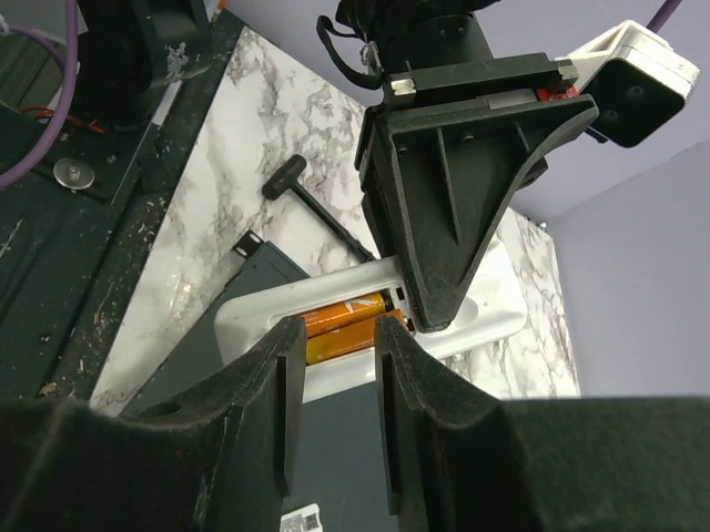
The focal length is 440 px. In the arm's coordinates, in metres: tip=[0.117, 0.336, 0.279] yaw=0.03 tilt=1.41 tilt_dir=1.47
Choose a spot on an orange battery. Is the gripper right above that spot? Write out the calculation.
Orange battery: pixel (356, 337)
Going straight down, the gripper lands at: (140, 425)
Offset right in the image: about 0.021 m
Offset up in the image: about 0.005 m
Image right, in the arm's axes = (cos(yaw), sin(yaw)) = (cos(0.03), sin(0.03)) = (1.000, 0.030)
Image up, in the arm's axes = (-sin(yaw), cos(yaw)) = (-0.030, 1.000)
Move = offset right * image right + offset up * image up = 0.021 * (1.000, 0.030) + 0.005 * (-0.030, 1.000) = (0.021, 0.006) m
Goal = tip + move = (0.117, 0.336) + (0.021, 0.006) = (0.138, 0.342) m
Length of the move = sqrt(0.021^2 + 0.006^2) = 0.022 m
Lined up (within 0.02 m)? 0.022 >= 0.02, so no
